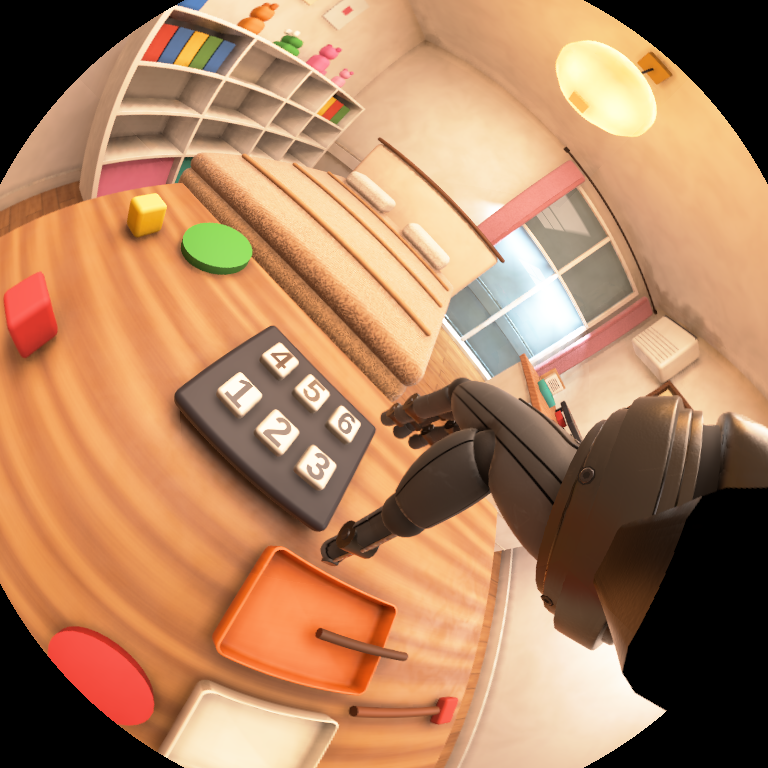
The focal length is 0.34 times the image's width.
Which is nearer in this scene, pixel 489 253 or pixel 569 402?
pixel 489 253

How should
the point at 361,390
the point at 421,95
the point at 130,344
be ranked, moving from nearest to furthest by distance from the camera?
the point at 130,344
the point at 361,390
the point at 421,95

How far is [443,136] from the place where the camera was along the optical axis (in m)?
1.945

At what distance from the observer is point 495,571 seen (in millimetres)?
1555

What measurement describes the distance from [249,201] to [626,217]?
338.6 centimetres

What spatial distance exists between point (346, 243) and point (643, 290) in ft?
12.018

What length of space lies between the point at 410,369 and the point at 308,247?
57.4cm

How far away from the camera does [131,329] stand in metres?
0.180

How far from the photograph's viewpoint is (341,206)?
128.5 centimetres

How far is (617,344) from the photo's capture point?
2285 millimetres

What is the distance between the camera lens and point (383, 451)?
0.363 m

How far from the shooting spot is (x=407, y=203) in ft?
6.573

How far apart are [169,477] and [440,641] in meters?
0.402

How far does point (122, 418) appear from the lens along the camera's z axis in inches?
5.83

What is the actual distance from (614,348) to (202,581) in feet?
12.237

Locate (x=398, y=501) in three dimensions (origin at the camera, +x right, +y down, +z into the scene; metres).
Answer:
(0.005, 0.041, 0.085)

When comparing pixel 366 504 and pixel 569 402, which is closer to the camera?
pixel 366 504

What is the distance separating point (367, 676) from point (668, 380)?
3.001 metres

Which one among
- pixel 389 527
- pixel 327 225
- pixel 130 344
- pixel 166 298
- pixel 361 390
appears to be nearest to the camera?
pixel 389 527

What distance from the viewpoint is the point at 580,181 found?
4.972 ft

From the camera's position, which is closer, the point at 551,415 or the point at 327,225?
the point at 327,225

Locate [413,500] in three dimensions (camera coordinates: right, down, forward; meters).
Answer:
(0.010, 0.038, 0.080)

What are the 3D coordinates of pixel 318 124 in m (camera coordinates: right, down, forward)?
(-0.683, -2.706, 1.691)
